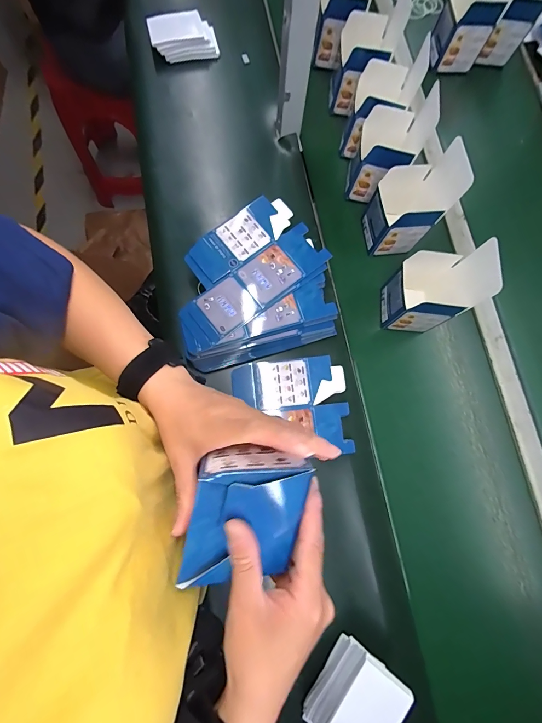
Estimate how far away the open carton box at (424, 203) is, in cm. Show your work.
Edges: (464, 146), (366, 247)
Real span ≈ 23.8 cm
Span in pixels = √((464 − 366)² + (247 − 146)²) = 141 px
Focal length ≈ 330 px
Distance from the camera = focal length × real span ÷ span in pixels = 330 × 23.8 ÷ 141 = 55.7 cm
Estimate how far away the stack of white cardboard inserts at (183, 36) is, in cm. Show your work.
Edges: (150, 42), (214, 33)
Real span ≈ 13.7 cm
Span in pixels = √((214 − 150)² + (42 − 33)²) = 65 px
Distance from the camera = focal length × real span ÷ span in pixels = 330 × 13.7 ÷ 65 = 69.6 cm
